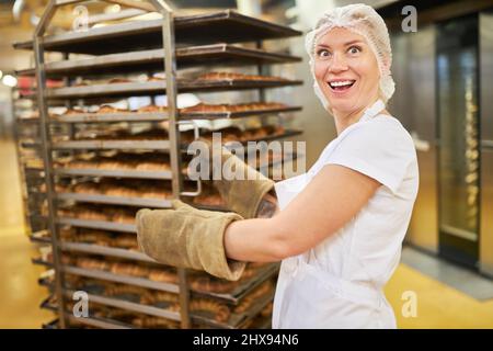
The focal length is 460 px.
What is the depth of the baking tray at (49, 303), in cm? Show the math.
Opposite edges: (39, 306), (59, 306)
Actual size ≈ 11.7 cm
Apparent size = 59 - 39 = 20 px
Depth = focal length * actual size / apparent size = 460 * 11.7 / 20 = 269.1 cm
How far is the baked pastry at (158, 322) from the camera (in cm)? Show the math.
Opposite edges: (131, 322), (179, 323)
Actual size ≈ 26.9 cm
Apparent size = sqrt((179 - 131)^2 + (323 - 322)^2) = 48 px
Depth = focal length * actual size / apparent size = 460 * 26.9 / 48 = 257.8 cm
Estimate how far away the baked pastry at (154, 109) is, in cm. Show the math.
Opposite edges: (138, 109), (167, 109)
Actual size ≈ 14.2 cm
Apparent size = 167 - 138 = 29 px
Depth = focal length * actual size / apparent size = 460 * 14.2 / 29 = 225.2 cm
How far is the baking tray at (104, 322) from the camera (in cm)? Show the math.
Opposite edges: (66, 317), (134, 328)
Actual size ≈ 37.9 cm
Apparent size = sqrt((134 - 66)^2 + (328 - 317)^2) = 69 px
Depth = focal length * actual size / apparent size = 460 * 37.9 / 69 = 252.7 cm
